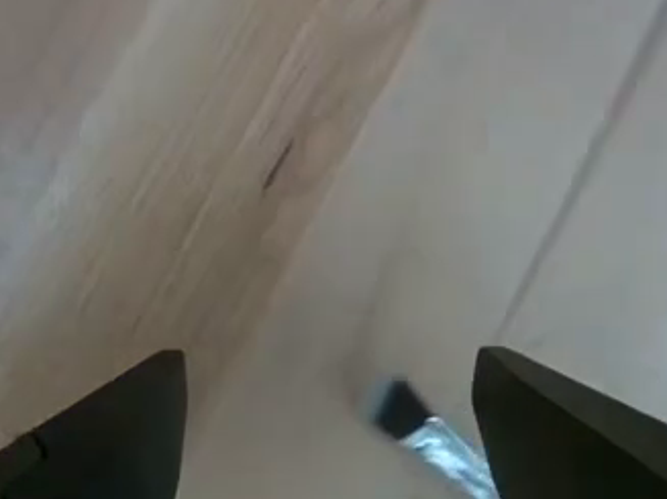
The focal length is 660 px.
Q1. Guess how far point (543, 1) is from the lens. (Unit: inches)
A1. Looks like 5.5 in.

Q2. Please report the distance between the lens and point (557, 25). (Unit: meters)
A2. Point (557, 25) sits about 0.139 m away.

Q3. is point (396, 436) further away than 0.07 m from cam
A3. Yes.

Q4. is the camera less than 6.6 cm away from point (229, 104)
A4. No.

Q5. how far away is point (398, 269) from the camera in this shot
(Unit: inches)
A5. Approximately 5.0 in.

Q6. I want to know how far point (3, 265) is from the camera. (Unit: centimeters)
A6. That's 10.7 cm.

